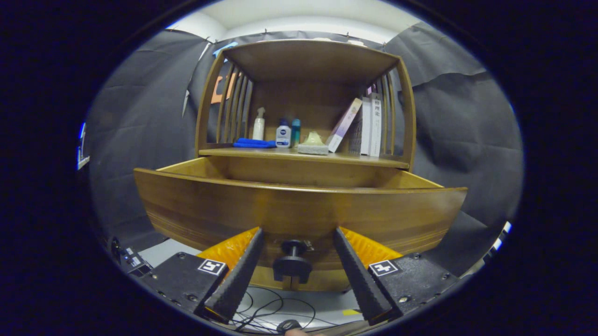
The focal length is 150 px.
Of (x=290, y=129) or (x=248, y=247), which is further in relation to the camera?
(x=290, y=129)

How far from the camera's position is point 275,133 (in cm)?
65.7

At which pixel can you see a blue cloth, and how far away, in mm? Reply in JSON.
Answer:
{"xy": [255, 143], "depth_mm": 516}

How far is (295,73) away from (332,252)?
0.673 m

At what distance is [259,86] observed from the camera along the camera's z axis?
59.8 cm

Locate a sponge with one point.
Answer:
[313,144]

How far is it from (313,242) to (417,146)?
1.004 m

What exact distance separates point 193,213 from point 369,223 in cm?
21.2

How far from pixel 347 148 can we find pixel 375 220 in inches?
21.78

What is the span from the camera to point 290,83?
0.594 metres

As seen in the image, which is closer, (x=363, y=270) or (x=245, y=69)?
(x=363, y=270)

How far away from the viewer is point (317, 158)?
313 millimetres

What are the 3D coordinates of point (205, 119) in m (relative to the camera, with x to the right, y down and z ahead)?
(-0.262, -0.158, 0.319)

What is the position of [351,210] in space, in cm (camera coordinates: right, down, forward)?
(4.8, 4.6, 14.0)

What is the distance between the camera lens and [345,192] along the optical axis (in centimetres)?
13.5

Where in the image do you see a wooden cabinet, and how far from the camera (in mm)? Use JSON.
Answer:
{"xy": [308, 94], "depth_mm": 607}

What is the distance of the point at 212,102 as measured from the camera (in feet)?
2.893

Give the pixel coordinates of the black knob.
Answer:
(293, 262)

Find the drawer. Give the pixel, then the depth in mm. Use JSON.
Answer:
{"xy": [299, 210], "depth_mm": 140}

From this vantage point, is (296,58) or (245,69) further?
(245,69)

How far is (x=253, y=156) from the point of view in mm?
320

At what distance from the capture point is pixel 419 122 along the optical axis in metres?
0.701
